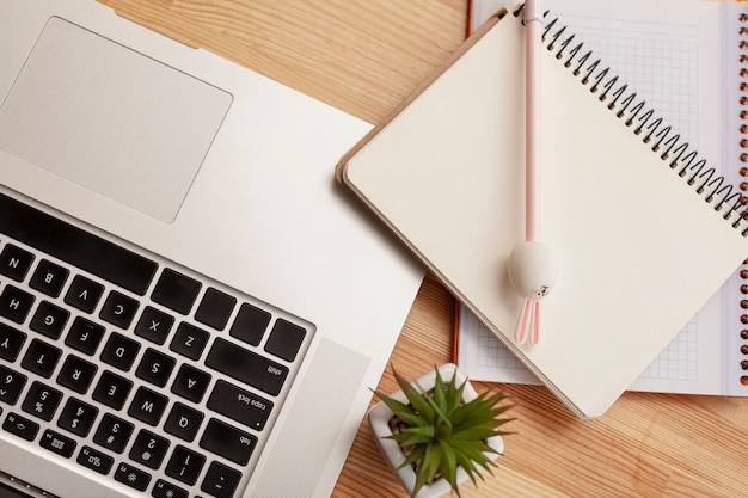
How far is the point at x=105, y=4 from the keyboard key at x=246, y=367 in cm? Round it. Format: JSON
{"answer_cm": 20}
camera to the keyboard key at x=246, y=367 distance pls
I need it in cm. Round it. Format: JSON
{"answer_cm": 49}
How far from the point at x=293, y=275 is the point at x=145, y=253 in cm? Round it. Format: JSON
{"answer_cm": 7}
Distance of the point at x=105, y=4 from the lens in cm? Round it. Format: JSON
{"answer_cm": 53}
